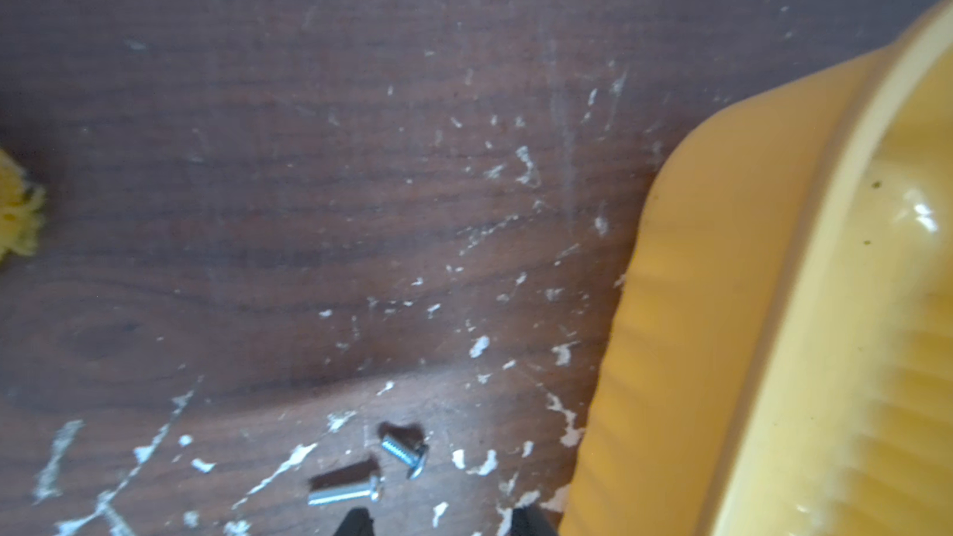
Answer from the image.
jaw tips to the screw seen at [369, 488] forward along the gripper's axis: 3.0cm.
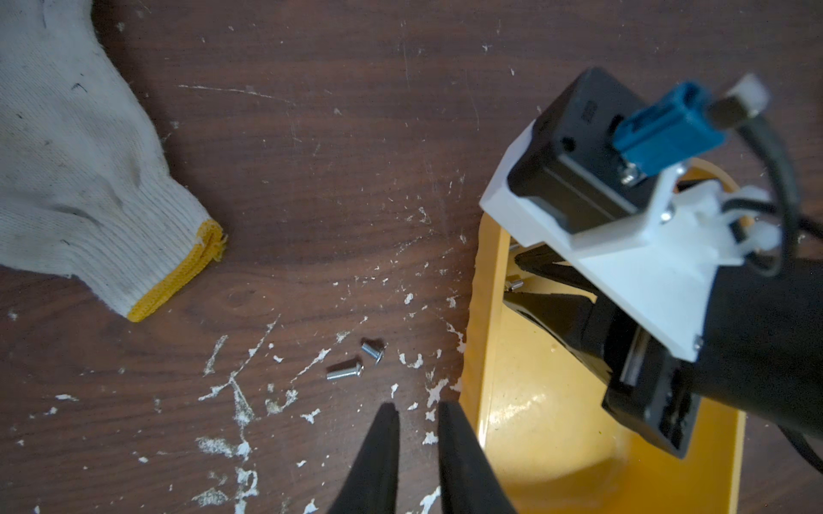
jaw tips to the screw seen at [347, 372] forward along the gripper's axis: 7.6cm.
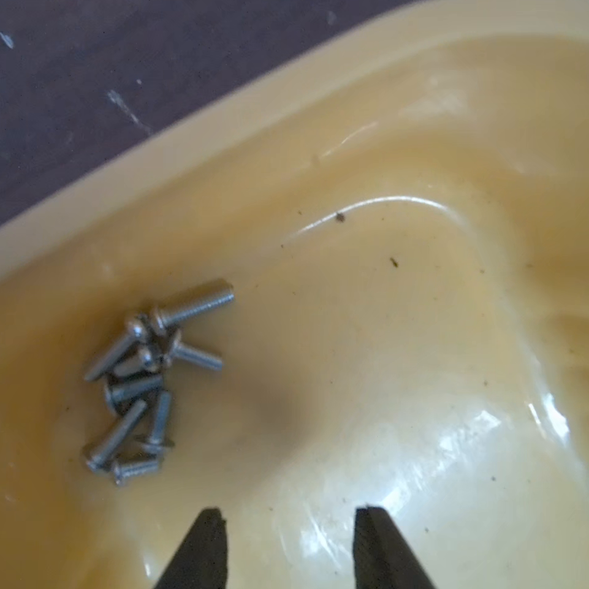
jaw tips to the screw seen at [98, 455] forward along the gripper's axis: 2.7cm.
